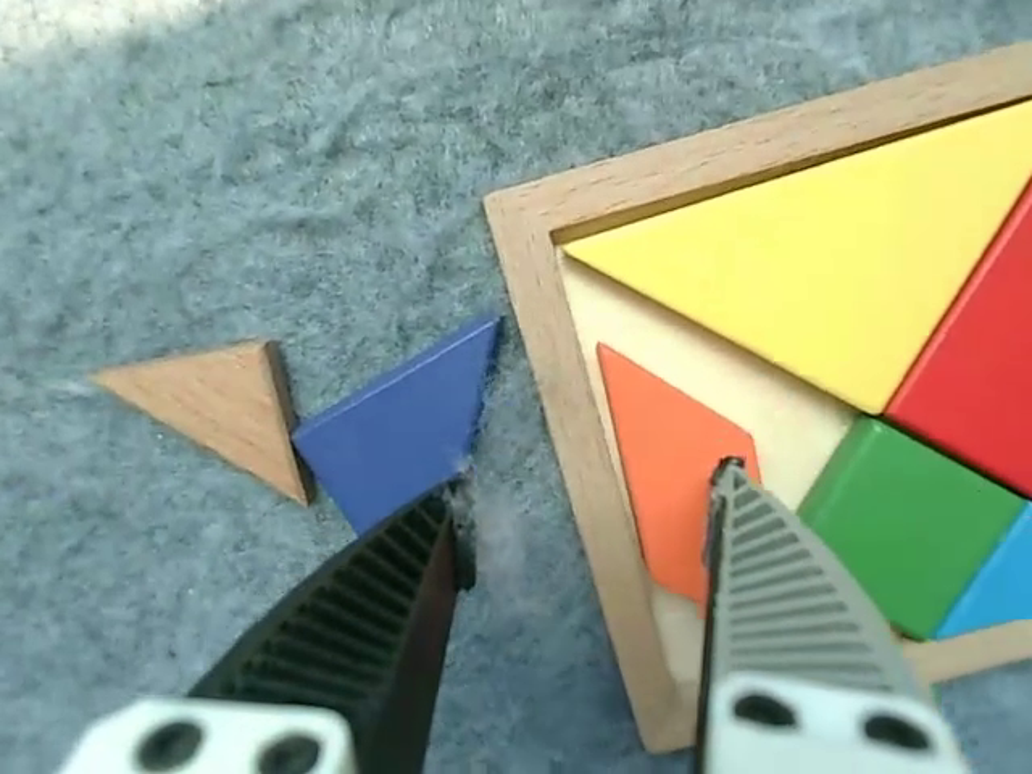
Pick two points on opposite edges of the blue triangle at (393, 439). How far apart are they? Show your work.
Actual size ≈ 3.7 cm
Opposite edges: (320, 483), (485, 386)
Apparent size = √((485 − 320)² + (483 − 386)²) = 191 px
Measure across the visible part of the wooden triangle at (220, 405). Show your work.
Actual size ≈ 2.3 cm
Opposite edges: (198, 443), (259, 340)
Apparent size = √((259 − 198)² + (443 − 340)²) = 120 px
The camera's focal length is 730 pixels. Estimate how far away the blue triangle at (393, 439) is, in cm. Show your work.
Distance = focal length × actual size ÷ apparent size = 730 × 3.7 ÷ 191 = 14.1 cm
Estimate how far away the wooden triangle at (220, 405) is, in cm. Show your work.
Distance = focal length × actual size ÷ apparent size = 730 × 2.3 ÷ 120 = 14.0 cm
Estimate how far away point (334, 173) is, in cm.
13.8
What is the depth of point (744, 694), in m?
0.076
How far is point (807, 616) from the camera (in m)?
0.089
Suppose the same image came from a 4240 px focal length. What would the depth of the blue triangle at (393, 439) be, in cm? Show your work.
Distance = focal length × actual size ÷ apparent size = 4240 × 3.7 ÷ 191 = 82.1 cm
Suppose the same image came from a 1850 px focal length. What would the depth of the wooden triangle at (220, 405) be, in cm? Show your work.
Distance = focal length × actual size ÷ apparent size = 1850 × 2.3 ÷ 120 = 35.5 cm
